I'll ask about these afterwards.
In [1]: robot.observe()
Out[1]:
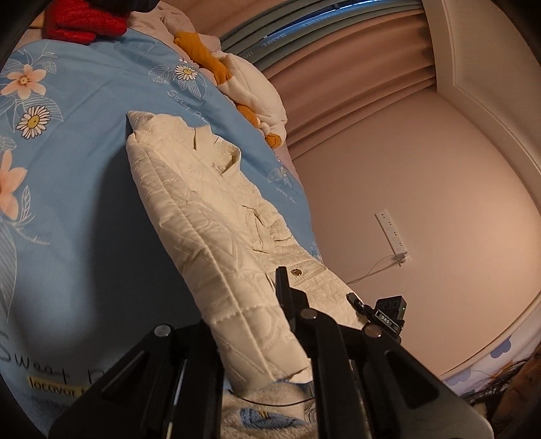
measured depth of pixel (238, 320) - 68 mm
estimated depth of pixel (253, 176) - 723 mm
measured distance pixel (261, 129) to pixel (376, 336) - 905 mm
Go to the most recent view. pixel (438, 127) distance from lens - 1178 mm
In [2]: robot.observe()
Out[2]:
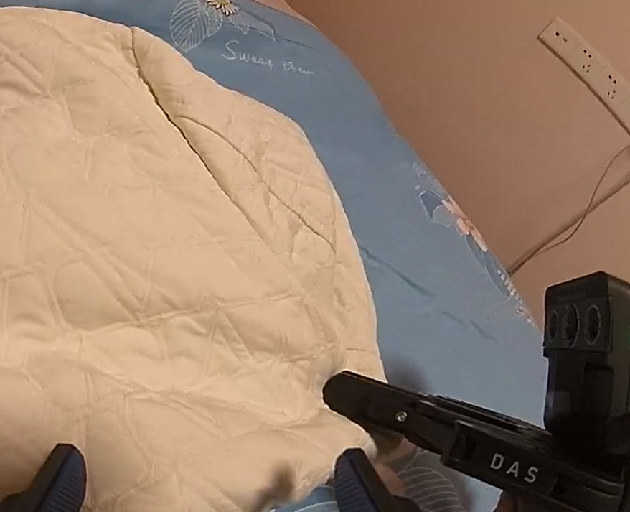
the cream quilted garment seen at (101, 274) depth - 124 mm
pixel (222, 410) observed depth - 143 mm
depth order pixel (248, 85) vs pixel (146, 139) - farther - pixel (248, 85)
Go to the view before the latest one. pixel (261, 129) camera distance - 846 mm
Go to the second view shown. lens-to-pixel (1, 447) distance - 83 mm
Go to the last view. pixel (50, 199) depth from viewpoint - 124 mm
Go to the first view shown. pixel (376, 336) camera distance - 65 mm
